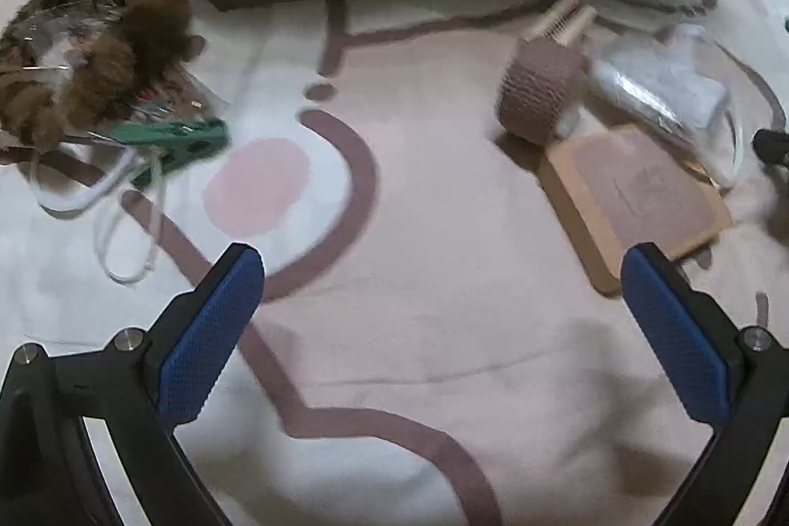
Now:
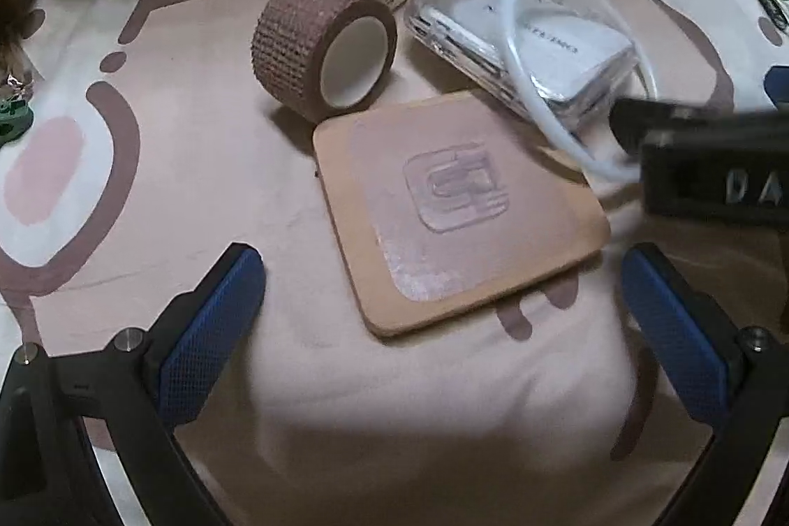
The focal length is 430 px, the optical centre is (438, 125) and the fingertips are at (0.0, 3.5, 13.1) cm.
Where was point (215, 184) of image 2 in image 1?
[460, 195]
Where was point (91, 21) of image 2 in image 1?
[274, 53]
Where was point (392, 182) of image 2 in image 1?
[610, 187]
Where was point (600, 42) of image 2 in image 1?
[709, 90]
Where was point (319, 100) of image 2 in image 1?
[552, 132]
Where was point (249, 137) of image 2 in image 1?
[483, 158]
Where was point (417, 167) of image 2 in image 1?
[622, 177]
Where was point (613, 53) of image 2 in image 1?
[717, 97]
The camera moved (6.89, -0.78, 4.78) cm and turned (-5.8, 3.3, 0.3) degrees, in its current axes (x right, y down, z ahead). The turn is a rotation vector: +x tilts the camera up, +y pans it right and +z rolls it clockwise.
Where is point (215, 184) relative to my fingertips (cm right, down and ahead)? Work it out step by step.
Same point in image 1: (460, 195)
Lens distortion: too large to triangulate
Depth ≈ 12.2 cm
Right of the camera ≈ -7.1 cm
Down from the camera ≈ 1.9 cm
Offset = (right, down, depth) - fingertips = (-7.1, 1.9, 12.2) - (0.0, 3.5, 13.1) = (-7.1, -1.6, -0.9) cm
Would closing now pinch that exact spot? no
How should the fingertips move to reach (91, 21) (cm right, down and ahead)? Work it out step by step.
Same point in image 1: (274, 53)
Lens distortion: too large to triangulate
Depth ≈ 15.2 cm
Right of the camera ≈ -16.7 cm
Down from the camera ≈ -5.0 cm
Offset = (right, down, depth) - fingertips = (-16.7, -5.0, 15.2) - (0.0, 3.5, 13.1) = (-16.7, -8.5, 2.1) cm
Would closing now pinch that exact spot? no
